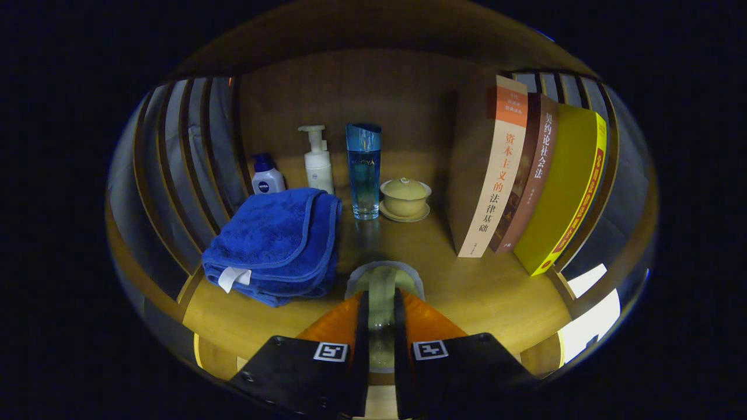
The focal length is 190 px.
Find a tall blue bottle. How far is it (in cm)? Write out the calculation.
Pixel: (363, 170)
Edge pixels: (349, 171), (380, 171)
Span in the image = 380 - 349 = 31 px
True span: about 5.0 cm
Distance = focal length * true span / span in the image = 190 * 5.0 / 31 = 30.6 cm
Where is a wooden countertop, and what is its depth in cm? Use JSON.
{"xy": [484, 292], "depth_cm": 20.5}
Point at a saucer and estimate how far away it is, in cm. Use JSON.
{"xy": [405, 220], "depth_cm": 33.2}
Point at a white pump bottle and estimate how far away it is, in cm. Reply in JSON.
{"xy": [318, 160], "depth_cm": 31.1}
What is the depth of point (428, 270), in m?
0.247
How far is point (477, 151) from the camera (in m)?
0.209
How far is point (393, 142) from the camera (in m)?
0.332
